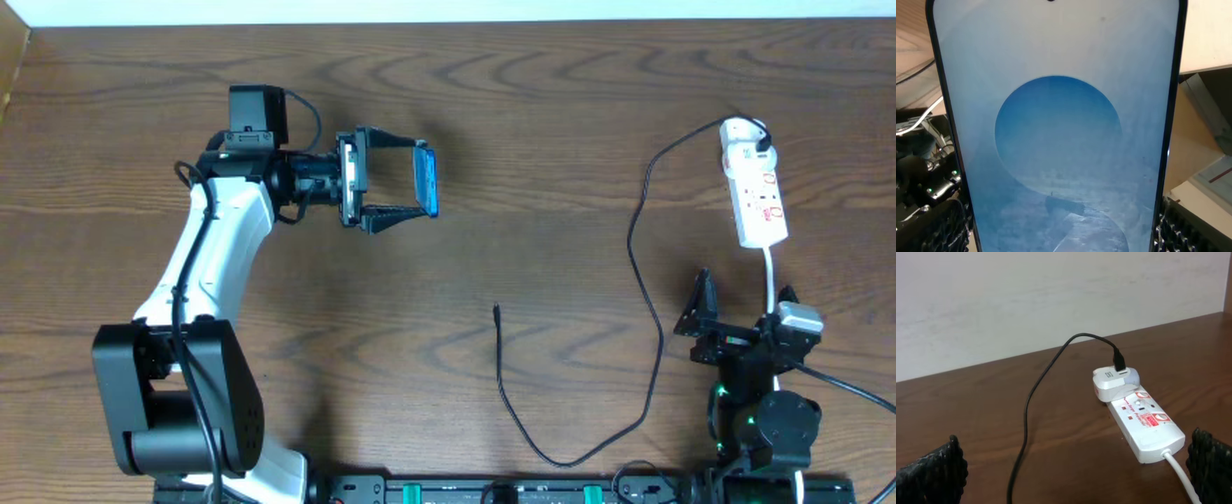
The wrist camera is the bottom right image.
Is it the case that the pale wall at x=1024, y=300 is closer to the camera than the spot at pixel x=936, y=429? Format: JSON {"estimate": false}
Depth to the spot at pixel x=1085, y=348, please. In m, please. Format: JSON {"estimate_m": 0.591}
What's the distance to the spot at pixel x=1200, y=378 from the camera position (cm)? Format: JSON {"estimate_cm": 39.9}
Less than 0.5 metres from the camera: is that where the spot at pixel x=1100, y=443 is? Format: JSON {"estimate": true}
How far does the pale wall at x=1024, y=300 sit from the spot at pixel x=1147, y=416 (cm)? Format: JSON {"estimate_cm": 40.8}
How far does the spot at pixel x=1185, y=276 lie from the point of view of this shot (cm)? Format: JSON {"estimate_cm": 58.5}
